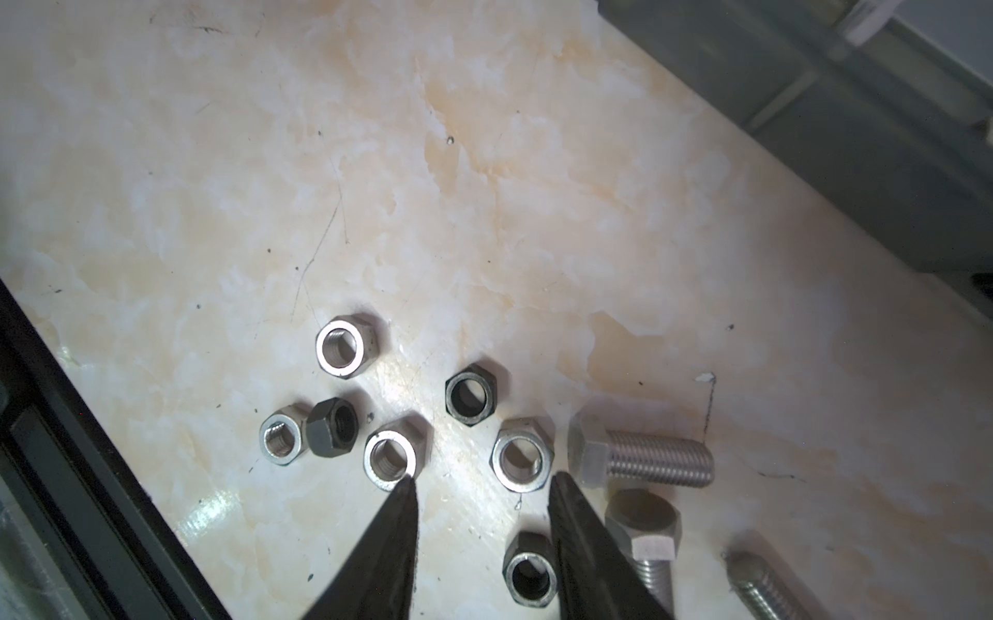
### In a horizontally flipped copy of this image, which side of the hex nut near x=332, y=420 would the silver screw near x=770, y=601 be on, right or left?
left

### Which side of the hex nut near x=332, y=420, right or left in the camera view, faces away from the silver screw near x=770, y=601?
left

### If a loop walks image rows from top to bottom, which of the hex nut near x=332, y=420 or the silver screw near x=770, y=601 does it hit first?
the hex nut

